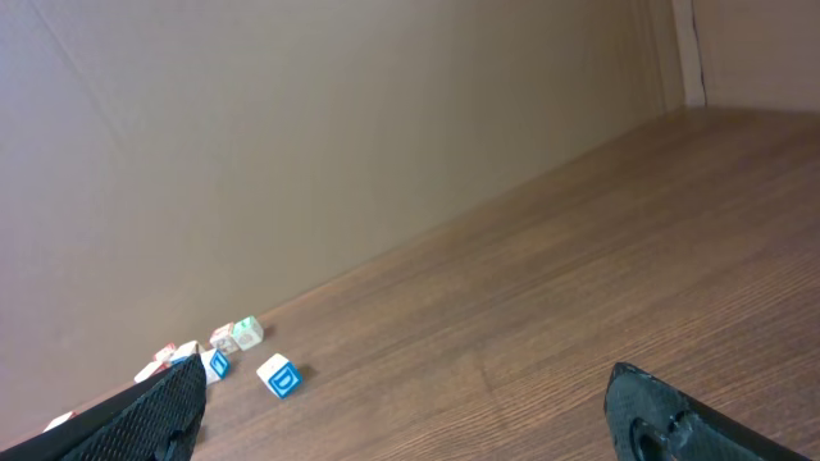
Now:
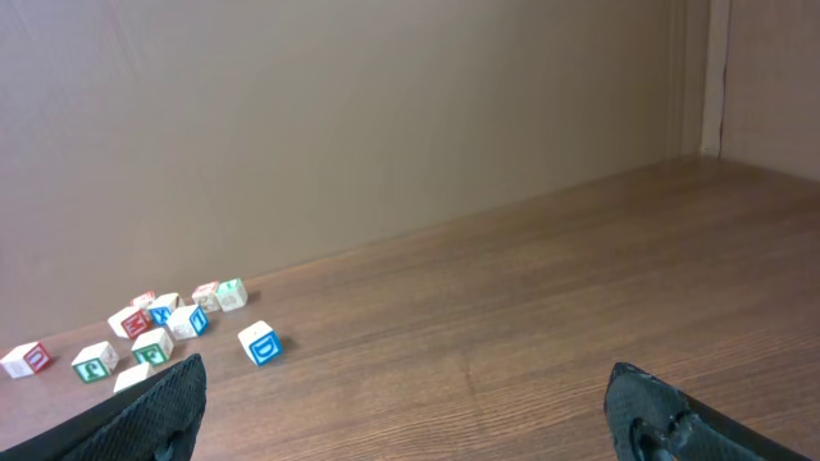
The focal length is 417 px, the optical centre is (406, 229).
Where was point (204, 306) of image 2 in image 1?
[223, 349]
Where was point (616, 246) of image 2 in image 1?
[615, 215]
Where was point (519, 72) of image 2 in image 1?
[487, 62]
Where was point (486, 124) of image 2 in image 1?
[465, 119]
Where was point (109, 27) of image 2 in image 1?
[84, 98]
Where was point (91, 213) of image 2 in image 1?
[100, 278]
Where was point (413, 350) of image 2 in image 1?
[427, 356]
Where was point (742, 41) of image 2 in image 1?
out of view
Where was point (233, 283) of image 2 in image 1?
[247, 321]
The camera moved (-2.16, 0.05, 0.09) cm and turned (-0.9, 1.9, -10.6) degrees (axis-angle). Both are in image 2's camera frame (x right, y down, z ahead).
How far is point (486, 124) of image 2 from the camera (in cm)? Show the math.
Same point in image 1: (465, 119)
Lens distortion: small
Corrected for the turn = (465, 119) rotated by (0.9, -1.9, 10.6) degrees = (471, 124)
Disparity in x = 471 - 486 = -15 px
Pixels from centre = 471 - 406 = 65 px
Depth = (focal length * move right - pixels from centre * move ahead) / disparity = (417 * (-2.16) - 65 * 0.09) / (-15) = (-900.72 - 5.85) / (-15) = -906.57 / (-15) = 60.4 cm
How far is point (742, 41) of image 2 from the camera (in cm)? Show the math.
Same point in image 1: out of view, so can't triangulate
Depth ≈ 57.1 cm
